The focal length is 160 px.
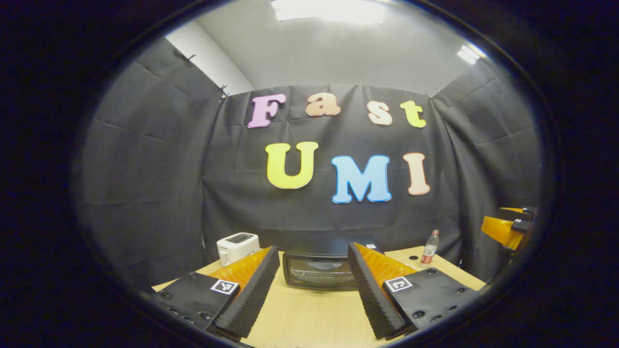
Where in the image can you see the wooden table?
(309, 314)

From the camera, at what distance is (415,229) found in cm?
77.6

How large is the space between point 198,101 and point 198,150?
443mm

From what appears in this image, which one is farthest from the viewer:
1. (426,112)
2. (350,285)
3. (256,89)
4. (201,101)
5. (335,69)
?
(256,89)

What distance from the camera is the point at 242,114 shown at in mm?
1033

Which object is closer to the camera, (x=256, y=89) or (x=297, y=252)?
(x=297, y=252)

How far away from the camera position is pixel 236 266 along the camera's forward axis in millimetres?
94

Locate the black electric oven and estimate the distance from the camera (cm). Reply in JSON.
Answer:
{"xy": [319, 270], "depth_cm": 45.1}

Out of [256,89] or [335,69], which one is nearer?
[335,69]

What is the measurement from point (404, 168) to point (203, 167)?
4.649ft

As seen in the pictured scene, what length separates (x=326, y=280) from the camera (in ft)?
1.448

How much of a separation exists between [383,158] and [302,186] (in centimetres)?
55.8

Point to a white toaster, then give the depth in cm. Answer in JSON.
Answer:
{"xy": [237, 246], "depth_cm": 55.3}

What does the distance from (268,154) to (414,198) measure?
3.319 ft

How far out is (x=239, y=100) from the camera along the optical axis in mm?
1063

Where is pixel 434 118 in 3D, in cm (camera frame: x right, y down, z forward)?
(104.6, -56.6, 88.7)

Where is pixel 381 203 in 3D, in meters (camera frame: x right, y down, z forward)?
(0.439, 0.181, 0.860)

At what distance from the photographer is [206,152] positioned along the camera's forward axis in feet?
3.213

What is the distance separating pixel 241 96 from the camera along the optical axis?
1.073m

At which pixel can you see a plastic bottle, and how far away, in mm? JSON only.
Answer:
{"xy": [428, 249], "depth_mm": 461}

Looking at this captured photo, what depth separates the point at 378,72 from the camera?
1729 millimetres
